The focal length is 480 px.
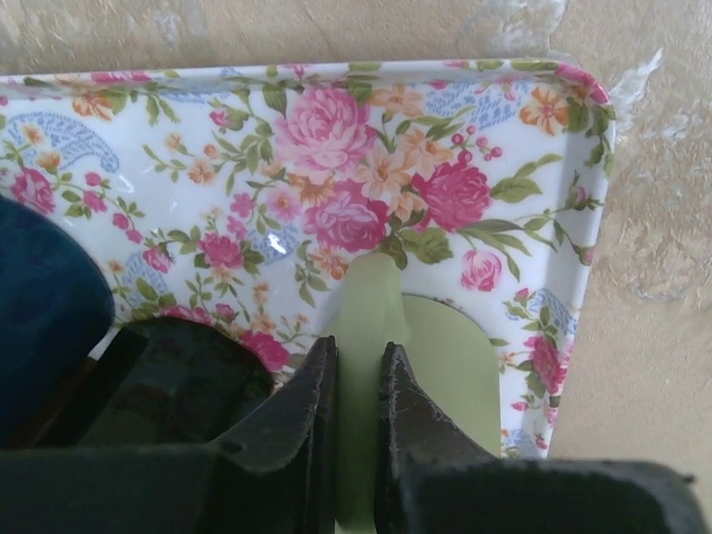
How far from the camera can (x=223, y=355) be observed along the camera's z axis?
0.22m

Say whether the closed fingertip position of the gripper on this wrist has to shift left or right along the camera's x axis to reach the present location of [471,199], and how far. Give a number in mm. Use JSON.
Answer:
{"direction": "right", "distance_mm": 37}

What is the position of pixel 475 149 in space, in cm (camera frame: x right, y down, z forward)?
(3.9, -3.8, 15.3)

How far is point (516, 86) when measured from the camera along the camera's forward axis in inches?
5.49

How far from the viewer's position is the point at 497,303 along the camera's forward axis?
0.19m

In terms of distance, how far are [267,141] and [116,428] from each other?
118mm

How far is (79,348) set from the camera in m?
0.21

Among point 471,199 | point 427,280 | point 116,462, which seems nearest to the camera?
point 116,462

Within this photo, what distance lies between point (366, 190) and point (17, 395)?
0.479ft

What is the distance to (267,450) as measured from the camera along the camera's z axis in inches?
2.81

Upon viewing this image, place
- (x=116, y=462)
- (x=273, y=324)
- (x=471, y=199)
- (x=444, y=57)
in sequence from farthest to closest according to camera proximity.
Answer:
(x=273, y=324) > (x=471, y=199) > (x=444, y=57) > (x=116, y=462)

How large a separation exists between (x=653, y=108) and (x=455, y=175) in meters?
0.06

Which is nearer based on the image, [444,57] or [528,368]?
[444,57]

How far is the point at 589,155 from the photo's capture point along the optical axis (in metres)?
0.14

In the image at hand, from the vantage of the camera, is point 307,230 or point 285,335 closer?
point 307,230

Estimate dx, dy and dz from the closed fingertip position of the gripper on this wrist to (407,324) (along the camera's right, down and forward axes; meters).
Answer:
(0.017, -0.004, 0.032)

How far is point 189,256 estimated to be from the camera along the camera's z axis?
7.87 inches

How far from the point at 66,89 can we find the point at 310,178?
0.08 m

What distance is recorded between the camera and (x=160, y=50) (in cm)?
15.7

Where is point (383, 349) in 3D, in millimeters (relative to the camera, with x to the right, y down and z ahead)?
(8, 23, 130)

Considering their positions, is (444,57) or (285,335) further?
(285,335)

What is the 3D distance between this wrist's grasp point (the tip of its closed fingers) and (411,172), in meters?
0.06

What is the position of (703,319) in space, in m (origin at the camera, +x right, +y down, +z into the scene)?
(0.138, 0.021, 0.178)

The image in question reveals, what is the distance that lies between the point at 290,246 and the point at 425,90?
0.08 metres

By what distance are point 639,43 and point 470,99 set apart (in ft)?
0.16

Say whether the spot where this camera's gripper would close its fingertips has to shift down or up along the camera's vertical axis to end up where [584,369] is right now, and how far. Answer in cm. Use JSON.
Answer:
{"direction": "down", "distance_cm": 2.0}

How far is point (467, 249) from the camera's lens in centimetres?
17.5
